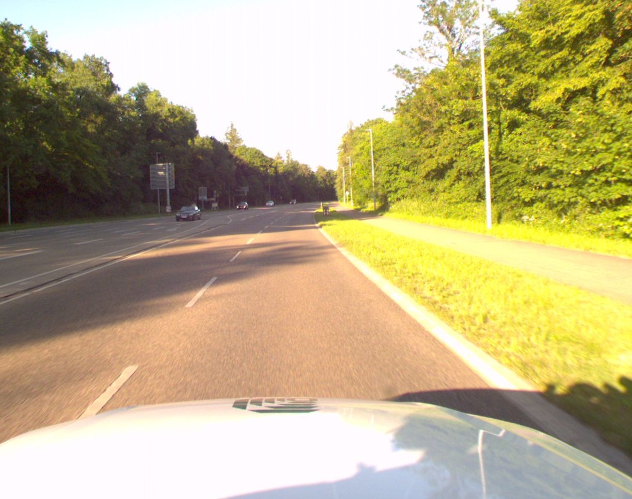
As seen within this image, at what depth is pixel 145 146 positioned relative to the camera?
233 ft

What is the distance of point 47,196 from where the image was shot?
45.8 metres

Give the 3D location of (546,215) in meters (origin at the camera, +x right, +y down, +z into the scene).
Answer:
(7.99, -1.26, 19.09)

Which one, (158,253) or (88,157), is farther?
(88,157)

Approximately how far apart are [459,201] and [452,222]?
15.4ft

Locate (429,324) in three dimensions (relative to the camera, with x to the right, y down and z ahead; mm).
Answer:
(1390, 906, 6783)

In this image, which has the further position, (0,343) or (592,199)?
(592,199)

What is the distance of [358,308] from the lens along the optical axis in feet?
25.6

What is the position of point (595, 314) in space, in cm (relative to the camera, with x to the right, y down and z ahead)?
(374, 83, 754)

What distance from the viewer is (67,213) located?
157 feet

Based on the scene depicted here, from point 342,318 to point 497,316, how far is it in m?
2.14

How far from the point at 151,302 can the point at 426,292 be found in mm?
4578

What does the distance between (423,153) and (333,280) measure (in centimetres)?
2534

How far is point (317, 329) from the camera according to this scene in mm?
6458

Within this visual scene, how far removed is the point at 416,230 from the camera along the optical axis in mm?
25522

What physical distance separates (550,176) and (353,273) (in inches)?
406

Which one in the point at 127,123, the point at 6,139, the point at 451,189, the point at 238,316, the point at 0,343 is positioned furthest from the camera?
the point at 127,123

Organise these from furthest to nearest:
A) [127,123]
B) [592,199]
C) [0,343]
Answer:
[127,123] → [592,199] → [0,343]

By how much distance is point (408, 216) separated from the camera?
3617cm

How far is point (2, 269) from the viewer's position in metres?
12.6

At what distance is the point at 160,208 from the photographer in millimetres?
72812

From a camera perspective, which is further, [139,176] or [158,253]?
[139,176]

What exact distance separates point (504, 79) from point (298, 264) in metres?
14.5
